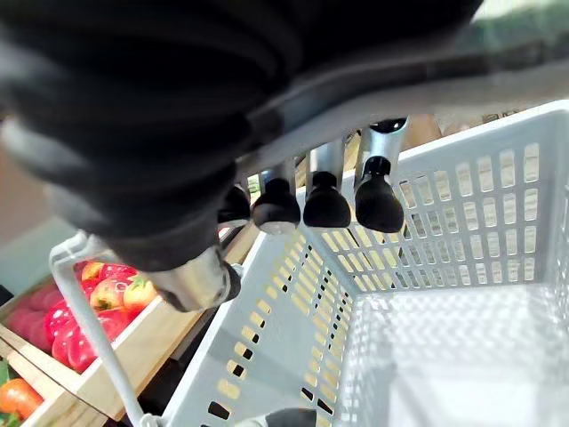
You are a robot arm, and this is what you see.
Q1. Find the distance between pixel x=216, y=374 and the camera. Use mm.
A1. ~202 mm

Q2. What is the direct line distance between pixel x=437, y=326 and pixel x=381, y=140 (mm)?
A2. ~276 mm

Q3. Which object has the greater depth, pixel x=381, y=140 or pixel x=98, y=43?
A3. Pixel x=381, y=140

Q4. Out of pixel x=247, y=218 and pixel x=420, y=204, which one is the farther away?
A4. Pixel x=420, y=204

